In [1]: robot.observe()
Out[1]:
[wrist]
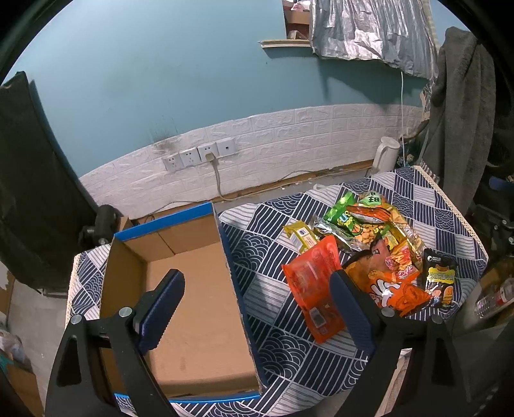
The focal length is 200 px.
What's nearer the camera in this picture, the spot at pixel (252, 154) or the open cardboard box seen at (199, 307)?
the open cardboard box seen at (199, 307)
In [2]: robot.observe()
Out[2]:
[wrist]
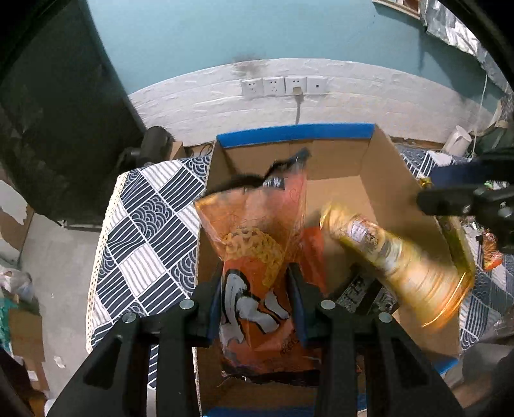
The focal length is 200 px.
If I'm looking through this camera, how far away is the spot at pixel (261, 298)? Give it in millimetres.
approx. 83 millimeters
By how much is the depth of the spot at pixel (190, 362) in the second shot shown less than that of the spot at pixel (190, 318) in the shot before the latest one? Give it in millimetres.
260 millimeters
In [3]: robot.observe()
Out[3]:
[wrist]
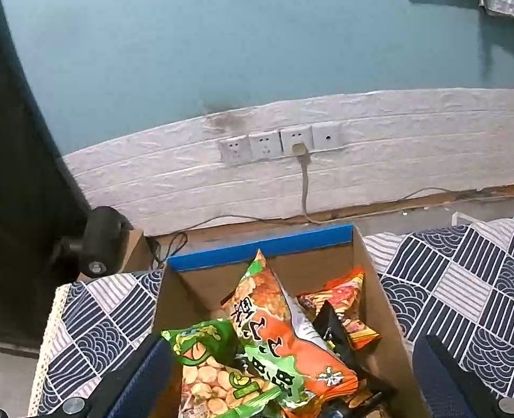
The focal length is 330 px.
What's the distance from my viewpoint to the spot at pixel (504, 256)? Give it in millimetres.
approx. 381 millimeters
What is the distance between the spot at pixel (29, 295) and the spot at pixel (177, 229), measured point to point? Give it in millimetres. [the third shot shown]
approx. 540 millimeters
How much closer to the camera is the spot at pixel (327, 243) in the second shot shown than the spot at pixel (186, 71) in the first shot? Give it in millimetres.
296 millimeters
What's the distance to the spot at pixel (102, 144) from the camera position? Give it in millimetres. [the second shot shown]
approx. 548 millimeters
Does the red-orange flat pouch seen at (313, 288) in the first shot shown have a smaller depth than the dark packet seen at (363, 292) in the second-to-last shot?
no
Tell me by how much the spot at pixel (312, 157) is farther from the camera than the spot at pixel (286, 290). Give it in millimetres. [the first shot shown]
approx. 665 millimeters
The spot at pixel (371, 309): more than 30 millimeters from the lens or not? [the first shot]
yes
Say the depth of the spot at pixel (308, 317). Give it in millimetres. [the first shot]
approx. 269 millimeters
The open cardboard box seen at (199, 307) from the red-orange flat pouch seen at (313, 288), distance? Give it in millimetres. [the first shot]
approx. 204 millimeters
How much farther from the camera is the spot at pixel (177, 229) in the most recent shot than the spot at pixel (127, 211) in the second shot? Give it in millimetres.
772 millimeters
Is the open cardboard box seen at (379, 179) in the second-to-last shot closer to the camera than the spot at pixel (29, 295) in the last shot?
yes
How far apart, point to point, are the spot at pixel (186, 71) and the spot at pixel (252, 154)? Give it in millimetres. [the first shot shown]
approx. 487 millimeters
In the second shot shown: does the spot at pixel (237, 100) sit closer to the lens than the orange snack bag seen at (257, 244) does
no
